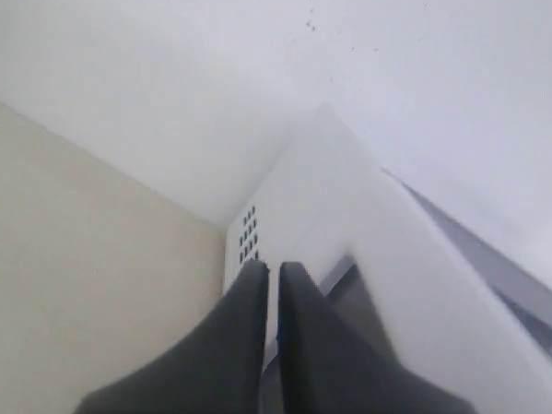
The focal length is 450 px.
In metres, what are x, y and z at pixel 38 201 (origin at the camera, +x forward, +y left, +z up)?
(0.537, 0.277, 0.007)

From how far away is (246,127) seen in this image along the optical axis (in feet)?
2.06

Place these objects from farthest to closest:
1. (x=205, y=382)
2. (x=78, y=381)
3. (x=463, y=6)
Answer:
(x=463, y=6) > (x=78, y=381) > (x=205, y=382)

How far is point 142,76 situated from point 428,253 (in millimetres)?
461

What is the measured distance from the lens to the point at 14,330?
378 mm

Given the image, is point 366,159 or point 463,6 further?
point 463,6

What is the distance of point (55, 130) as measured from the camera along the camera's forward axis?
62.6 cm

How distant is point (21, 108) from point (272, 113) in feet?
1.11

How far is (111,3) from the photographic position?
0.55 metres

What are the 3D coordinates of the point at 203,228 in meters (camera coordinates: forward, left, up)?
(0.722, 0.115, -0.033)

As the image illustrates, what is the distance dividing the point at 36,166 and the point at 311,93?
1.223 feet

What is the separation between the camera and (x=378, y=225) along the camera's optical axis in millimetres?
340

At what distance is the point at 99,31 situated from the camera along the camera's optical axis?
1.854 ft

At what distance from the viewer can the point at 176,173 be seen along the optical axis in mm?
662

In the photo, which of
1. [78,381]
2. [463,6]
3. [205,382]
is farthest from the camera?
[463,6]

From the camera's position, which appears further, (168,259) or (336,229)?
(168,259)

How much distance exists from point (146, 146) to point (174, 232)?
129 mm

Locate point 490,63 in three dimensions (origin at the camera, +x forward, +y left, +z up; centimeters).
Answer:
(59.6, -28.4, 19.0)

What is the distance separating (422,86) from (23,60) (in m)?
0.52

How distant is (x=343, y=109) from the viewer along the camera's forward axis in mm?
619

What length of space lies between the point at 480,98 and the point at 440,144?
0.263ft

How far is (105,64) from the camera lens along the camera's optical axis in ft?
1.92

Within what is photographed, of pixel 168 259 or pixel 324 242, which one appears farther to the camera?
pixel 168 259
